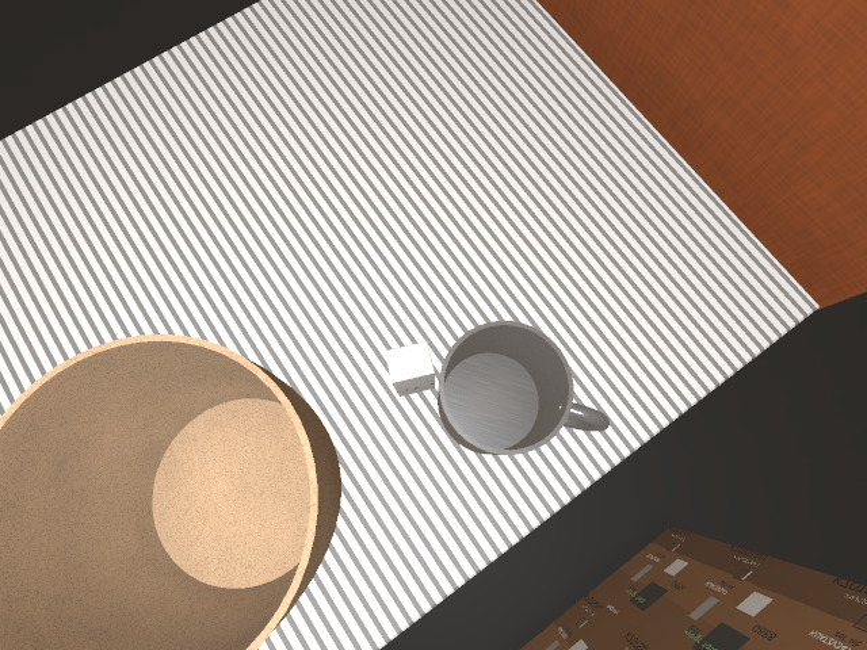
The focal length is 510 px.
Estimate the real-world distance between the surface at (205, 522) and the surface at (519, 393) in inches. Approximately 10 in.
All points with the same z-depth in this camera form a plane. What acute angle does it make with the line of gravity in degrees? Approximately 76°.
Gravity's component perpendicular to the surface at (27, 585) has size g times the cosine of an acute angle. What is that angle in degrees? Approximately 89°.
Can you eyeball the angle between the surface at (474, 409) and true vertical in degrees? Approximately 90°.
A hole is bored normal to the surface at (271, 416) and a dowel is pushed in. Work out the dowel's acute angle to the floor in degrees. Approximately 90°.
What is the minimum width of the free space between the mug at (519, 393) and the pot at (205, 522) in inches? Approximately 3 in.
